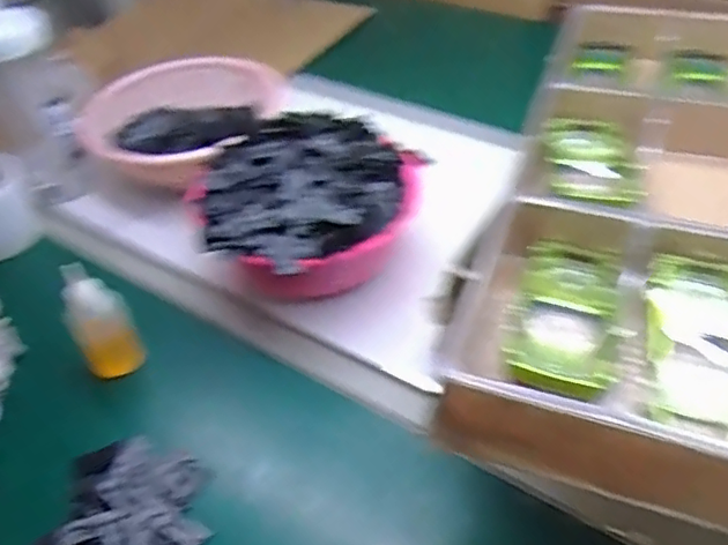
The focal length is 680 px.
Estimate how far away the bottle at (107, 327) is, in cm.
56.0
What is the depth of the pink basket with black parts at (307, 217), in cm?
61.2
